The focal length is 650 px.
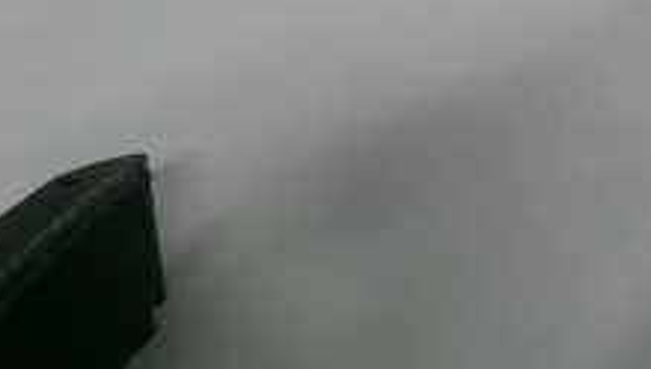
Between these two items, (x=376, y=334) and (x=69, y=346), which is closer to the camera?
(x=69, y=346)

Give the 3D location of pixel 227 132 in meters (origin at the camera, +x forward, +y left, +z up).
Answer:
(0.119, 0.017, 0.010)

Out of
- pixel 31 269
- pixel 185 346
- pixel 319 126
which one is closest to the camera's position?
pixel 31 269

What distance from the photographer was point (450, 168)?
4.37 inches

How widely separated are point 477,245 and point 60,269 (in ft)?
0.20

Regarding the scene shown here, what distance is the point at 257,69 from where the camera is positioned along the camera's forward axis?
12.3 cm

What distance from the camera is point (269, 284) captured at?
0.11m

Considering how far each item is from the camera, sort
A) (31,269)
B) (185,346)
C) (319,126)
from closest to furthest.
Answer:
(31,269) < (185,346) < (319,126)

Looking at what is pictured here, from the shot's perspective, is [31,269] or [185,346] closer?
[31,269]

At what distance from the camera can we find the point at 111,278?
0.08m

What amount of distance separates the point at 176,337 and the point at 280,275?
2.1 cm

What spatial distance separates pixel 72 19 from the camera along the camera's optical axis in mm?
132

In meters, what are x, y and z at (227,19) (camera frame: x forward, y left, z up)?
(0.127, 0.019, 0.032)

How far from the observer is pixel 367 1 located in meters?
0.12

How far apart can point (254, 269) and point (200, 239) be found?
0.01 m

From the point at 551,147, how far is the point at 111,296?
7.3cm

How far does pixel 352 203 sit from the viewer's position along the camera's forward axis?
0.366 feet

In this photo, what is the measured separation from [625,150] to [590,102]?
11 mm

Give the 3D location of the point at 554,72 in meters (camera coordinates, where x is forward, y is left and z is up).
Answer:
(0.114, -0.042, 0.021)

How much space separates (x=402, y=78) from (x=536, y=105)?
0.98 inches

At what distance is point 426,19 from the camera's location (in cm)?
12.1

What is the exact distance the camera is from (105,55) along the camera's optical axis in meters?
0.13

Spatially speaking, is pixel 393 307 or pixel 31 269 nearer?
pixel 31 269
